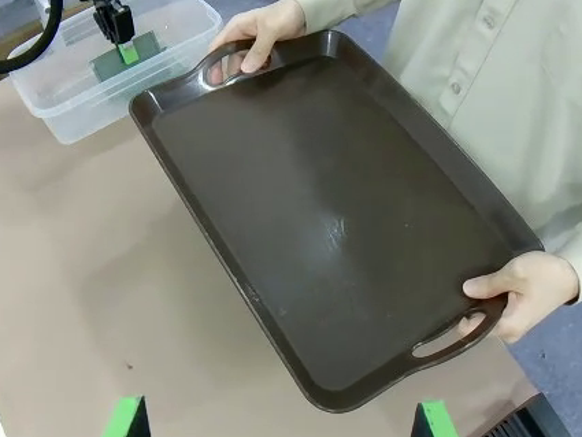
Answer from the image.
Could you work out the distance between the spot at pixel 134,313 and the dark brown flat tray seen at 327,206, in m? 0.279 m
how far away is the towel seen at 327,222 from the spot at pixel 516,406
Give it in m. Not found
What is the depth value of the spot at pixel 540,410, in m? 0.506 m
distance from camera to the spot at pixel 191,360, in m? 0.556 m
